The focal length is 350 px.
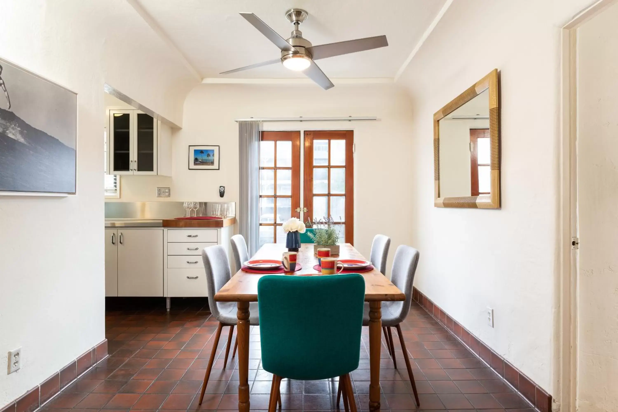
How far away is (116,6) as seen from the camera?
7.66ft

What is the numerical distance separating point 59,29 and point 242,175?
2.39 metres

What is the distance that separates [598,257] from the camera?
1.71 metres

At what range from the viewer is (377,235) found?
3.13 metres

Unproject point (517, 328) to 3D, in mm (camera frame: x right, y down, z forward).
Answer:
(1261, 743, 2107)

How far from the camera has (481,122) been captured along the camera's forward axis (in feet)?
8.34

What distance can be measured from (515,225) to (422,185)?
6.00 feet

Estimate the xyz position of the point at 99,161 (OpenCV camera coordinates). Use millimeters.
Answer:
(-1523, -326, 2531)

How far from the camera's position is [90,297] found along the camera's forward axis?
243cm

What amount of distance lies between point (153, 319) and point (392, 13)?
11.3 feet

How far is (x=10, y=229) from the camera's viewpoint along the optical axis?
178cm

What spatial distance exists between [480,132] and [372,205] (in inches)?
75.0

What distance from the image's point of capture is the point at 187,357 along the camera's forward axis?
2.56 metres

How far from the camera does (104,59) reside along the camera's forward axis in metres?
2.60

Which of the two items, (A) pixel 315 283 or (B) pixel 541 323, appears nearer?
(A) pixel 315 283

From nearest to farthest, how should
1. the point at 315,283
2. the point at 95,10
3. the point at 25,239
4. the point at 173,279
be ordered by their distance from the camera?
1. the point at 315,283
2. the point at 25,239
3. the point at 95,10
4. the point at 173,279

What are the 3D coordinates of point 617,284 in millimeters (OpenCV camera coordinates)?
(1472, 375, 1661)

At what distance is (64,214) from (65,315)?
631 mm

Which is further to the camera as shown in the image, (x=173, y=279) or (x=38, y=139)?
(x=173, y=279)

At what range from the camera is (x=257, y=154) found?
4281 mm

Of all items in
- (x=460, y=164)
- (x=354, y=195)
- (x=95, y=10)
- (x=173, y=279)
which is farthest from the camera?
(x=354, y=195)

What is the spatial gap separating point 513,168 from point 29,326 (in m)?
2.95

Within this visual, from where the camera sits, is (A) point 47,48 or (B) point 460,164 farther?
(B) point 460,164
